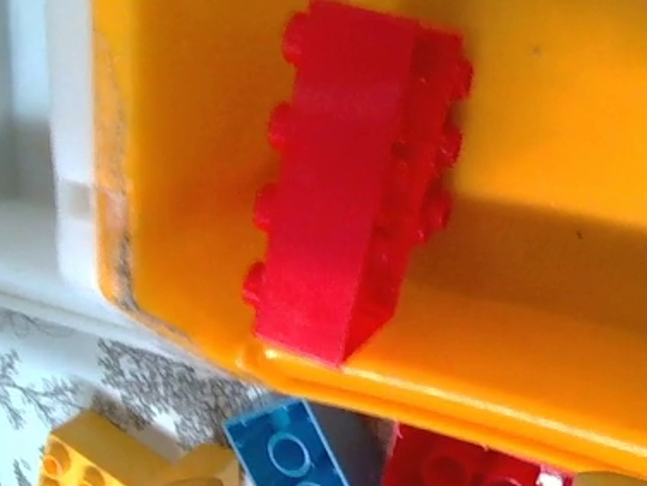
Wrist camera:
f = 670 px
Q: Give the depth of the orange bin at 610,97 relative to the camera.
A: 14.9 centimetres
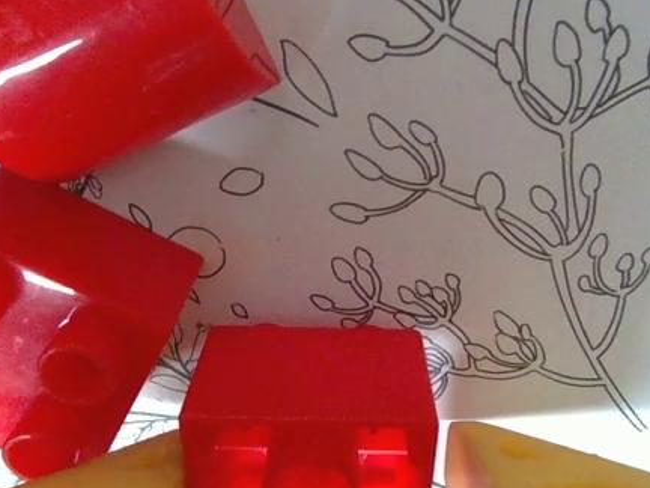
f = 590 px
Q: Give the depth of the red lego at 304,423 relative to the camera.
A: 7.4 centimetres
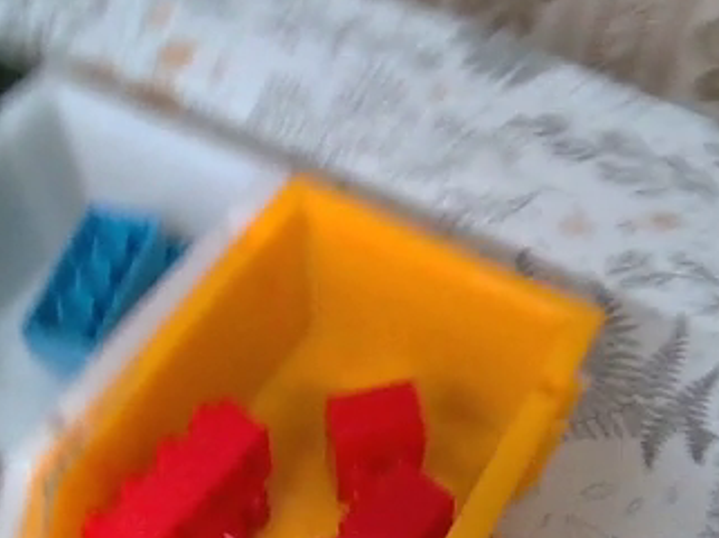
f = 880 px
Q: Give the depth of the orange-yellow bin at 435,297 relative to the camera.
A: 30.7 centimetres
